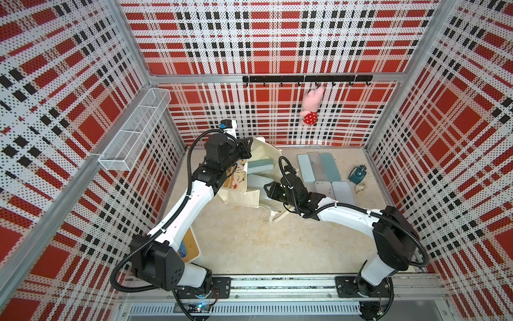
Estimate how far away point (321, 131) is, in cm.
122.4
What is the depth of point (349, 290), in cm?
73.4
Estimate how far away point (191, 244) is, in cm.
80.1
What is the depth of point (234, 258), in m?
0.82
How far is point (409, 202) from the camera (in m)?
0.93
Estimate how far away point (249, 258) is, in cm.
81.9
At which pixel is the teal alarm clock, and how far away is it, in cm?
(357, 174), 100.0 cm
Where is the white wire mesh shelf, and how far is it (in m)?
(122, 154), 0.694 m
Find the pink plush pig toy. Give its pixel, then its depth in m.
(311, 101), 0.933 m
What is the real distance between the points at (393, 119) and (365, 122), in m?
0.14
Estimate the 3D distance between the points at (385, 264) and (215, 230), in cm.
68.6
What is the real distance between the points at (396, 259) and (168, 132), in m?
1.16
